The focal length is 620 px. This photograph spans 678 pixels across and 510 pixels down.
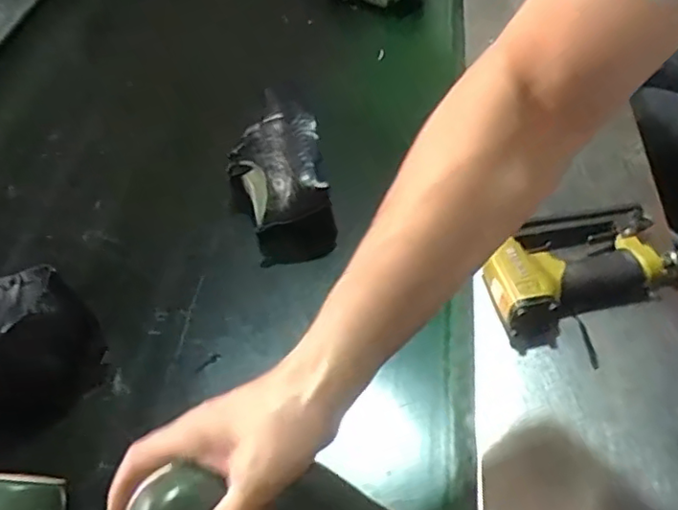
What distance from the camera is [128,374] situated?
0.646 metres

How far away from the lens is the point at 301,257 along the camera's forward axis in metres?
0.755

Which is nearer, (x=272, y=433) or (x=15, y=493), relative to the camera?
(x=272, y=433)

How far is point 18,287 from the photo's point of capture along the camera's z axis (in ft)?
2.295

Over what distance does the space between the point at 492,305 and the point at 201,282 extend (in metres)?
0.338

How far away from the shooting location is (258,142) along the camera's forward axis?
2.574ft

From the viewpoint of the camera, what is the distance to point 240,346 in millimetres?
676

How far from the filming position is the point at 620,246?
675 mm

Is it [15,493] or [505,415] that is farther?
[505,415]

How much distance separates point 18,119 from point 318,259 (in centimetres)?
53.4

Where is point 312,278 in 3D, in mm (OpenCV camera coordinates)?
(-31, 27, 726)

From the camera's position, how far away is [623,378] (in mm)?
587

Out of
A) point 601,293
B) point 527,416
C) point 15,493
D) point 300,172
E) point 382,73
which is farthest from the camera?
point 382,73

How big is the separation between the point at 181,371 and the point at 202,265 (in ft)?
0.475

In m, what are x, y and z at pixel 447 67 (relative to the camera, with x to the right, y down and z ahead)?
(0.205, -0.352, 1.173)

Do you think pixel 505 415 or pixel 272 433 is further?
pixel 505 415

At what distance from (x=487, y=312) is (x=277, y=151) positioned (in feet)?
1.035

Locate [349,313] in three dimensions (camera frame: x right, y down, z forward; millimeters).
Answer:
(6, 33, 351)

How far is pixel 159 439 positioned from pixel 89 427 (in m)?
0.306

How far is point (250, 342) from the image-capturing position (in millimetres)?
678

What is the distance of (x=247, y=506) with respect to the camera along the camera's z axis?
12.81 inches

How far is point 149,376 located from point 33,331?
12.6 cm

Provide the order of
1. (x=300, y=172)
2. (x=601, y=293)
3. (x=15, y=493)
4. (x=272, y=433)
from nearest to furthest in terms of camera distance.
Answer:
(x=272, y=433), (x=15, y=493), (x=601, y=293), (x=300, y=172)
